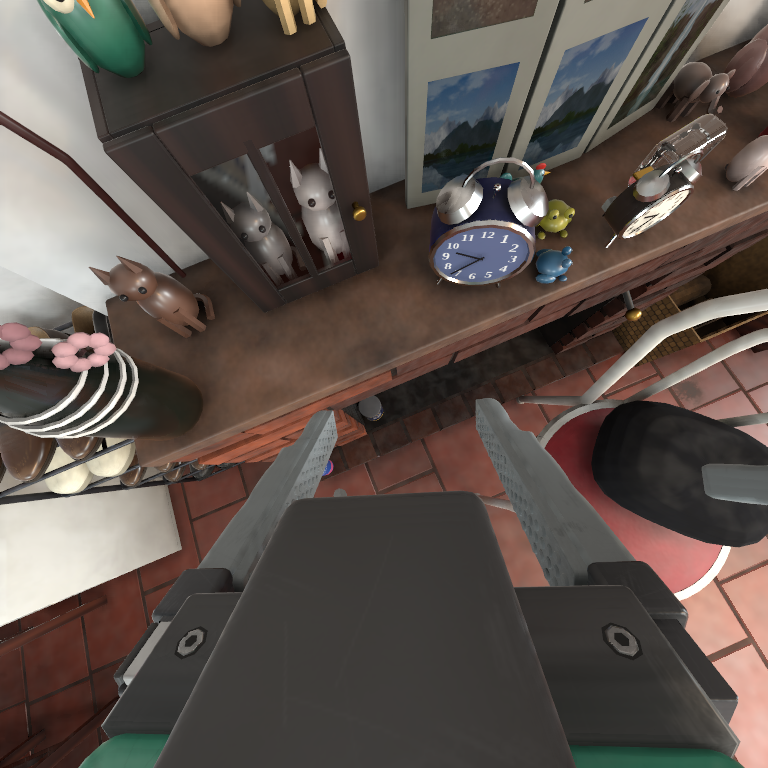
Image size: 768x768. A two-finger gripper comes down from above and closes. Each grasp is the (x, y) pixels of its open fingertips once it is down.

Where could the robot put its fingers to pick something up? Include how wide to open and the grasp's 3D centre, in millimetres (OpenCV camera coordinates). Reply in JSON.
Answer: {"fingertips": [[658, 158], [693, 204]], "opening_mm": 65, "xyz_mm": [311, -216, 332]}

